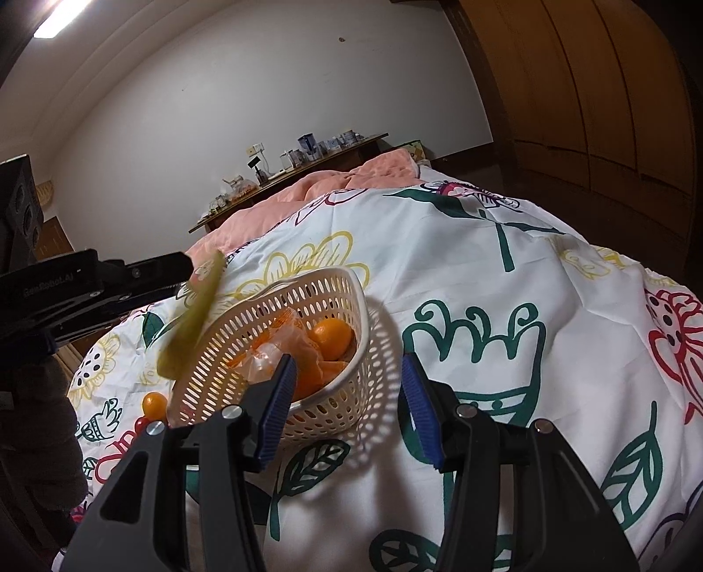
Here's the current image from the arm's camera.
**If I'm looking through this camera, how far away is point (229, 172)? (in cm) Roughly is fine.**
239 cm

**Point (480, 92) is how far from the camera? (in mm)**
2208 mm

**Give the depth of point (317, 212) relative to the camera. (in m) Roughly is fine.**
0.39 m

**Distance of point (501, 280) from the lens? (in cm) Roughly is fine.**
18 cm

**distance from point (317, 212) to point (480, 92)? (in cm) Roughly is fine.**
320 cm

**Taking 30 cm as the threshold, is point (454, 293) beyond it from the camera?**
no

